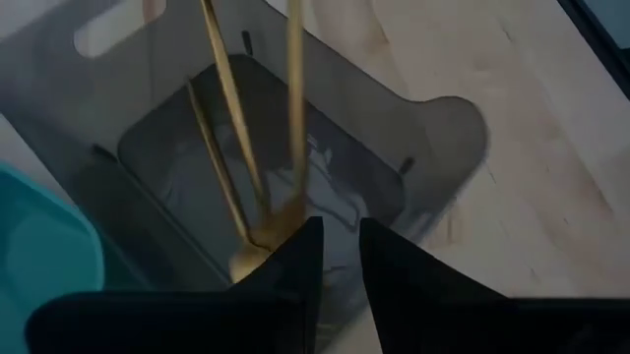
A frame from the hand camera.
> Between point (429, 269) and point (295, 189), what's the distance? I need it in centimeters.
13.6
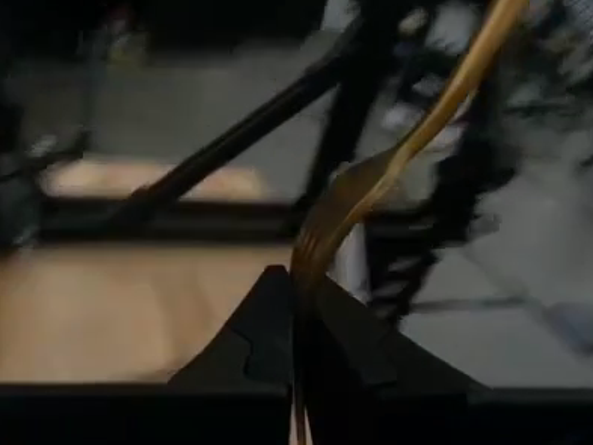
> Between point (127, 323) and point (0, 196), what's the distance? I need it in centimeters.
16.8
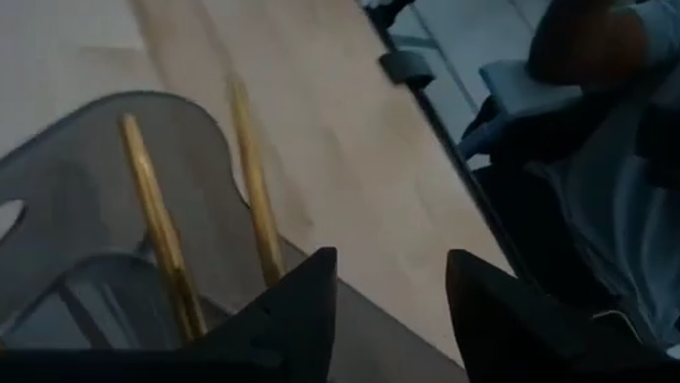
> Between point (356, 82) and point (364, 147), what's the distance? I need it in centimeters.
5.8
